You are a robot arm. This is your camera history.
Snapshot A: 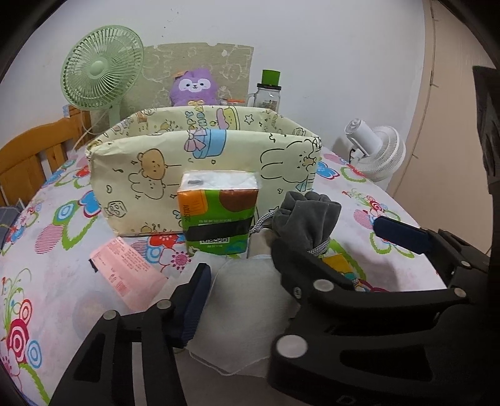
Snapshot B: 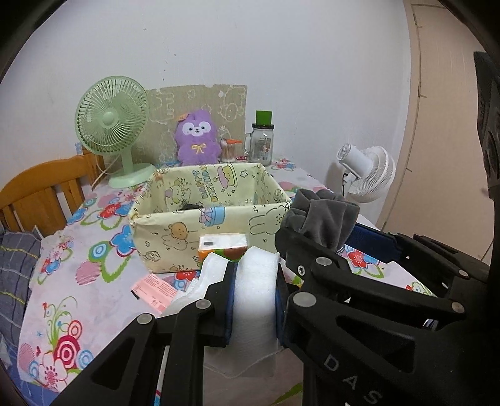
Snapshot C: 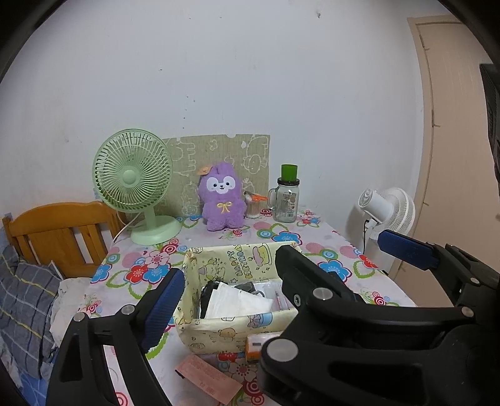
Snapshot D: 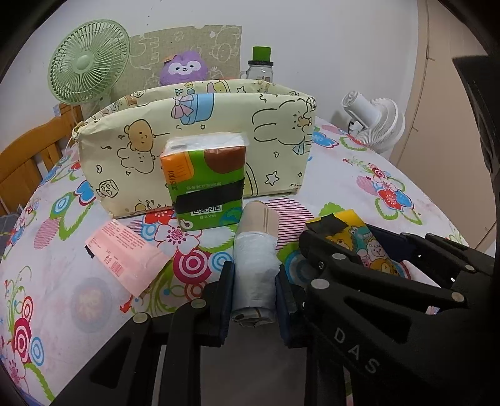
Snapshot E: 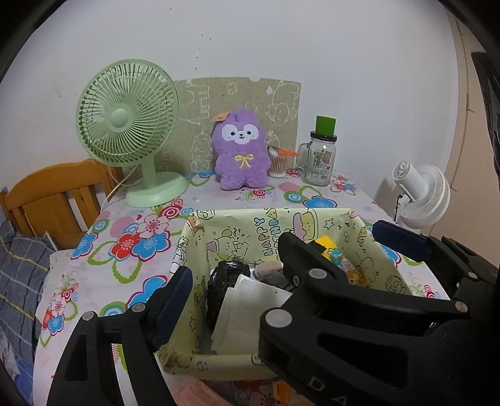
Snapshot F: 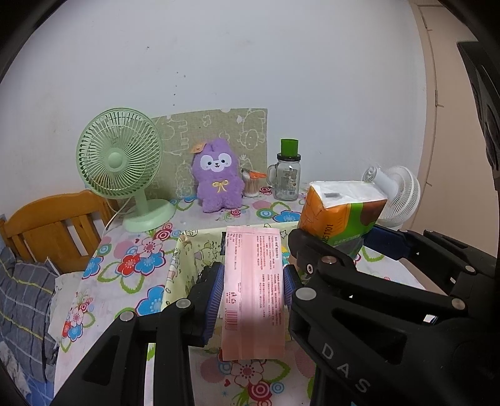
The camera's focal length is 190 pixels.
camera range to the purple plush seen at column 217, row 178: 51.4 centimetres
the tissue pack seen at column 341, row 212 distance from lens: 9.1 centimetres
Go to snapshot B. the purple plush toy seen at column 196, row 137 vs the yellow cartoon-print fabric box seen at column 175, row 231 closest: the yellow cartoon-print fabric box
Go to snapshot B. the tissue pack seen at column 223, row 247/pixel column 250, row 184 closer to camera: the tissue pack seen at column 223, row 247
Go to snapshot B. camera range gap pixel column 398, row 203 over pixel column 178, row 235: 81.8 centimetres
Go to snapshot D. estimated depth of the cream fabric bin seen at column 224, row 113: 11.4 centimetres
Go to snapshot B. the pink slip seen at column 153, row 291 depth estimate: 20.5 centimetres
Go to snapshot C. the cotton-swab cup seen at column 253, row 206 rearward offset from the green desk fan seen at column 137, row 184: 25.4 centimetres
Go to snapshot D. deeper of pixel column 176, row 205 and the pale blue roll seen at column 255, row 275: pixel column 176, row 205
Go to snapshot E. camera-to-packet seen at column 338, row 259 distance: 18.0 centimetres
